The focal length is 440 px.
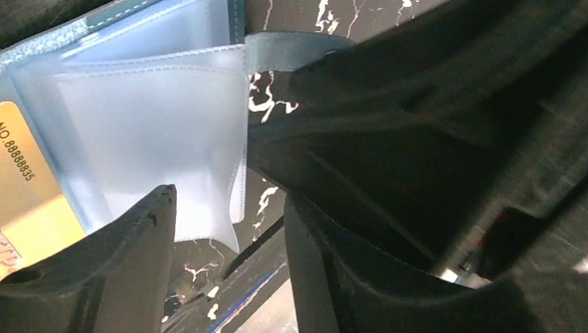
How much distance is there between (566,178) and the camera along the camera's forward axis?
93 mm

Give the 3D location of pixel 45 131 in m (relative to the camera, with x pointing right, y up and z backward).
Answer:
(-0.073, 0.010, -0.119)

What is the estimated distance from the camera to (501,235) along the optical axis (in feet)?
0.394

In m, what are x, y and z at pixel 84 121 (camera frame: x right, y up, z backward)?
(-0.065, 0.014, -0.127)

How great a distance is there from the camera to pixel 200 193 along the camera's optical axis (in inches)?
7.14

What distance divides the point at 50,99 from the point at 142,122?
0.105ft

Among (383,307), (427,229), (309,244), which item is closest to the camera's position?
(383,307)

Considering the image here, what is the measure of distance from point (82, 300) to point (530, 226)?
103 millimetres

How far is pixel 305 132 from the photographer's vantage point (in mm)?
137

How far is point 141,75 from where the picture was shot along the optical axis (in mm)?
130

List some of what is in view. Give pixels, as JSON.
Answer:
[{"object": "loose clear sleeve", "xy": [148, 124]}]

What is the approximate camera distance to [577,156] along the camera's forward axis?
0.292ft

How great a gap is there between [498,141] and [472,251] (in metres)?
0.035

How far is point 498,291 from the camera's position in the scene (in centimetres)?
3.9

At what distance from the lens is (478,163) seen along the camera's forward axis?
0.108 m

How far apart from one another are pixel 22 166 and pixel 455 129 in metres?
0.118

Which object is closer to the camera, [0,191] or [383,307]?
[383,307]

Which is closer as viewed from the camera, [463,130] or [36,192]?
[463,130]
